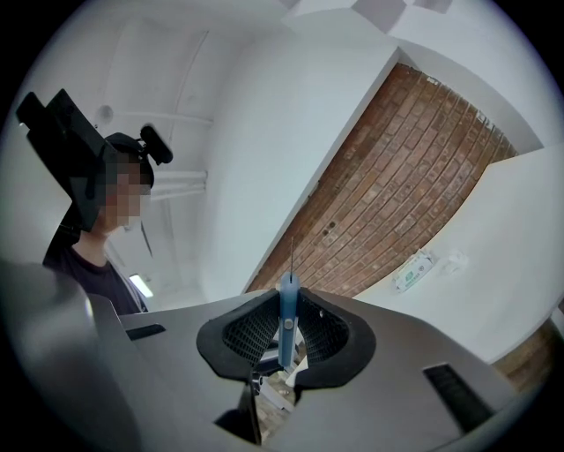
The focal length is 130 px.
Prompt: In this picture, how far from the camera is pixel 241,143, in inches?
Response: Roughly 39.7in.

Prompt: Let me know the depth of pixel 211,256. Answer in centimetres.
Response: 198.8cm from the camera.

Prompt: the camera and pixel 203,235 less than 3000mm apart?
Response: yes

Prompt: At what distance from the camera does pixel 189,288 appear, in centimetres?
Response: About 359.2cm from the camera.

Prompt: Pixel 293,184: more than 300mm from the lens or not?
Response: yes

